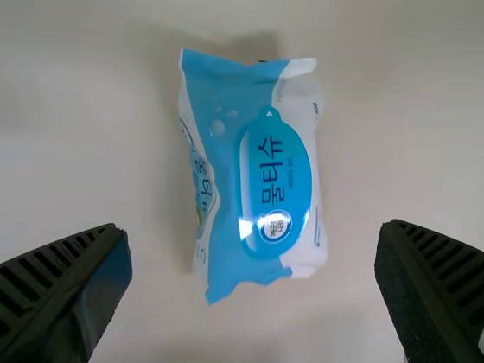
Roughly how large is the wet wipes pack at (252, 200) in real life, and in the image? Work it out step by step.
Real size ≈ 12.7 cm
Opposite edges: (249, 65), (255, 282)
Size in pixels = √((255 − 249)² + (282 − 65)²) = 217 px
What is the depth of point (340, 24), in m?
0.24
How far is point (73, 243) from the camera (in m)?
0.10
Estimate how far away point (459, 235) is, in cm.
33.0
